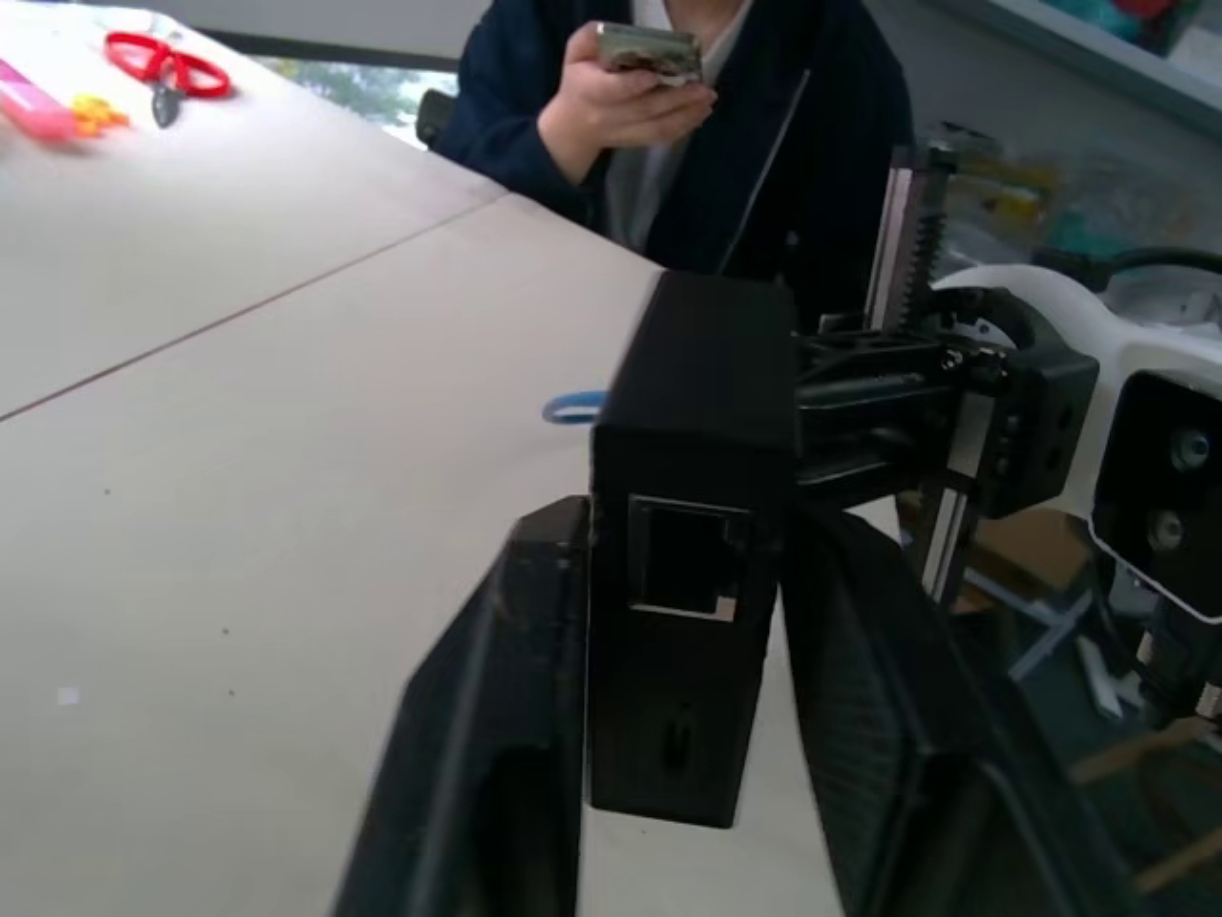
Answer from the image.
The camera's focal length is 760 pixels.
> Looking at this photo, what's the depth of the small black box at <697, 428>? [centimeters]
7.9 cm.
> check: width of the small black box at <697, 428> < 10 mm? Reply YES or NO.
NO.
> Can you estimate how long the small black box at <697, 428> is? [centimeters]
8.0 cm.
